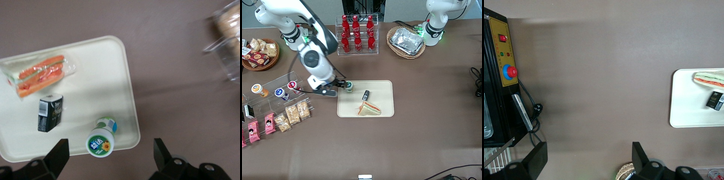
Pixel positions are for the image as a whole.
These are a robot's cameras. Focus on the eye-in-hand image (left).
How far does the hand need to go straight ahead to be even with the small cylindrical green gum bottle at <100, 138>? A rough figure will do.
11 centimetres or so.
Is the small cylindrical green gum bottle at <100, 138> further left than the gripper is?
yes
